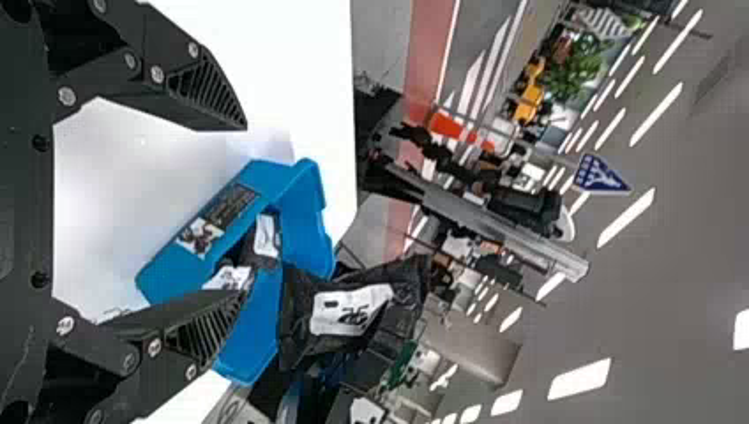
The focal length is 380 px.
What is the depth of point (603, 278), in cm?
480.0
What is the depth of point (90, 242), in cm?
31.9
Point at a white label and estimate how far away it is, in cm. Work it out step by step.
Position in the image: (345, 311)
Edge pixels: (313, 310), (377, 310)
Size in the image = 377 - 313 = 64 px
Actual size ≈ 5.2 cm
Distance from the camera = focal length * actual size / size in the image = 380 * 5.2 / 64 = 30.9 cm
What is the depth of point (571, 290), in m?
5.638
